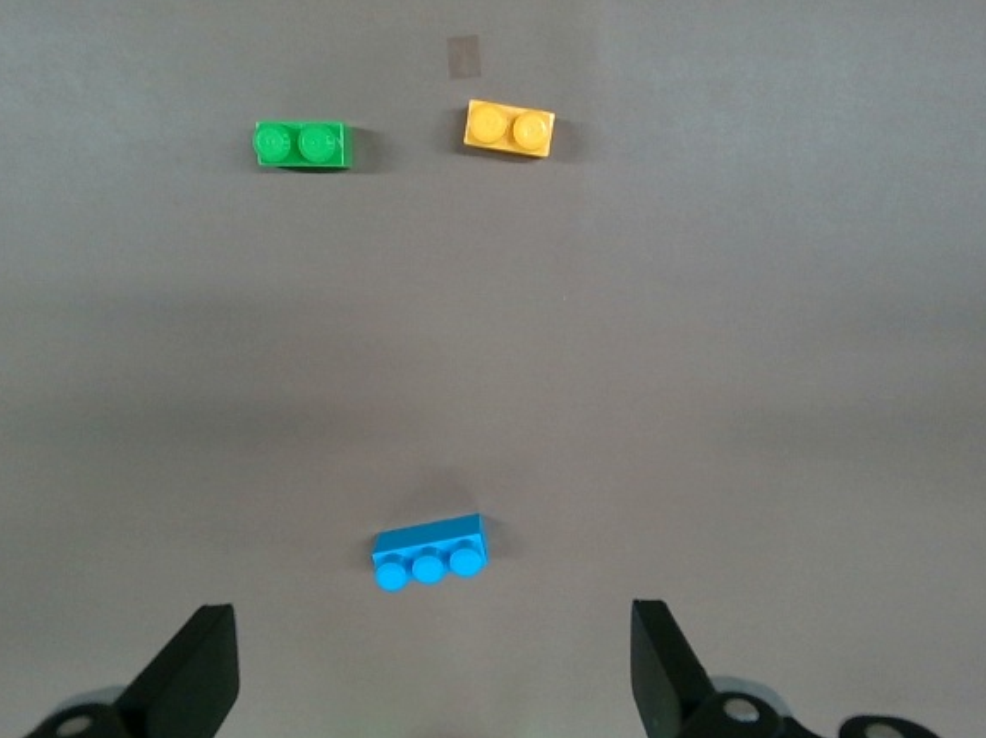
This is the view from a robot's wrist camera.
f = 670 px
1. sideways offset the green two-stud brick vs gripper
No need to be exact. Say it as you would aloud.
left by twelve centimetres
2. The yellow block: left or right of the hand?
right
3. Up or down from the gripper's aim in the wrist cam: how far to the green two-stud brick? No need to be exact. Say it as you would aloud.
up by nineteen centimetres
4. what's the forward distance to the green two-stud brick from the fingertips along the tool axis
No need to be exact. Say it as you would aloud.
thirty-three centimetres
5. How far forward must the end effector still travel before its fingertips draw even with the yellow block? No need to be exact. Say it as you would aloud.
thirty-two centimetres
